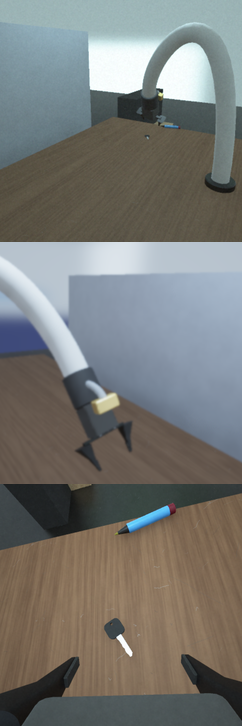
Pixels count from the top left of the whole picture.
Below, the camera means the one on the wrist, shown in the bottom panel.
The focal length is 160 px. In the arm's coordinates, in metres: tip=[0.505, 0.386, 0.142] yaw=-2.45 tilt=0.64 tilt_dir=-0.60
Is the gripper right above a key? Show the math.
Key: pixel (117, 633)
Spot straight below the gripper: (145, 662)
Error right in the picture ≈ -0.035 m
Error up in the picture ≈ 0.037 m
Picture right, in the arm's axes = (cos(yaw), sin(yaw)) = (cos(-2.45), sin(-2.45)) = (-0.770, -0.638)
Picture up, in the arm's axes = (-sin(yaw), cos(yaw)) = (0.638, -0.770)
Move = error right · picture right + error up · picture up = -0.035 · (-0.770, -0.638) + 0.037 · (0.638, -0.770) = (0.051, -0.006) m
Goal = tip + move = (0.505, 0.386) + (0.051, -0.006) = (0.556, 0.380) m
Distance to move = √(0.051² + (-0.006)²) = 0.051 m
Lined up (within 0.02 m)? 0.051 ≥ 0.02, so no
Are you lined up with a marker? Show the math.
Marker: pixel (148, 519)
Spot straight below the gripper: (145, 662)
Error right in the picture ≈ 0.020 m
Error up in the picture ≈ 0.218 m
Picture right, in the arm's axes = (cos(yaw), sin(yaw)) = (cos(-2.45), sin(-2.45)) = (-0.770, -0.638)
Picture up, in the arm's axes = (-sin(yaw), cos(yaw)) = (0.638, -0.770)
Move = error right · picture right + error up · picture up = 0.020 · (-0.770, -0.638) + 0.218 · (0.638, -0.770) = (0.124, -0.181) m
Goal = tip + move = (0.505, 0.386) + (0.124, -0.181) = (0.629, 0.205) m
Distance to move = √(0.124² + (-0.181)²) = 0.219 m
Lined up (within 0.02 m)? 0.219 ≥ 0.02, so no
